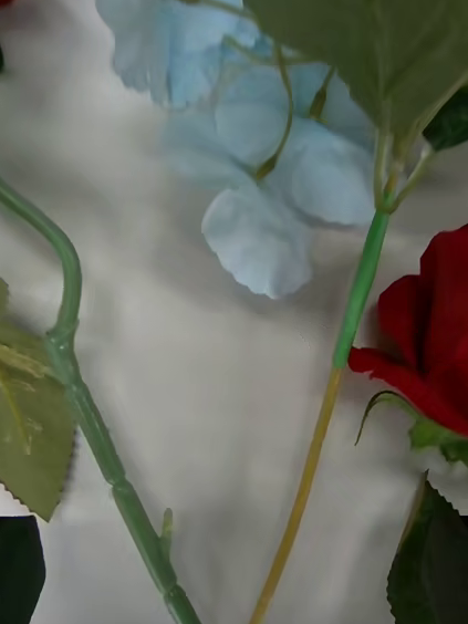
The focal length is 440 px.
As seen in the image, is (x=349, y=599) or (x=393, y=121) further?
(x=349, y=599)

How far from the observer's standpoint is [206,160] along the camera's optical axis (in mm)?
139

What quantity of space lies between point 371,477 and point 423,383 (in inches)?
2.18

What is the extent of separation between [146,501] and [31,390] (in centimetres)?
4.8

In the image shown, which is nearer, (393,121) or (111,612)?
(393,121)

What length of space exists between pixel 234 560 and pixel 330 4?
0.493 ft

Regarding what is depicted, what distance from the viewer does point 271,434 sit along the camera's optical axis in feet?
0.460

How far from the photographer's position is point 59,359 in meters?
0.125

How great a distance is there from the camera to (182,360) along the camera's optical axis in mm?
136

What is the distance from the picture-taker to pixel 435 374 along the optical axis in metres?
0.105

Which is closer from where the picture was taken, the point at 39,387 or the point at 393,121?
the point at 393,121

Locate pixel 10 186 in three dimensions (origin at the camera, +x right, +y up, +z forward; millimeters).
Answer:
(-66, 37, 128)

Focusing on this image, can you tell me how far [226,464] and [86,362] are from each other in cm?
5.4

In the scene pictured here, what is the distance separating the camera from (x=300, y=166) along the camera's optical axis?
0.473 ft

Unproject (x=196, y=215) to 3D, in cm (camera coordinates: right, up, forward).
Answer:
(-1.2, 3.1, 13.8)

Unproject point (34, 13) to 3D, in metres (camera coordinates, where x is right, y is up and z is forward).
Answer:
(-0.060, 0.091, 0.131)

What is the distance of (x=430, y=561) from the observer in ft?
0.321

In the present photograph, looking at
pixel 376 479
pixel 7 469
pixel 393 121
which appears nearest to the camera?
pixel 393 121

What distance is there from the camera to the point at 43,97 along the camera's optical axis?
0.429ft

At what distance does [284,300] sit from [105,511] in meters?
0.086

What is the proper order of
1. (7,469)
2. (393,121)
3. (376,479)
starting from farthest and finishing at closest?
(376,479), (7,469), (393,121)

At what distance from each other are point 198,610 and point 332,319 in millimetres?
102

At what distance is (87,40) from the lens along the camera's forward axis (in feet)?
0.438
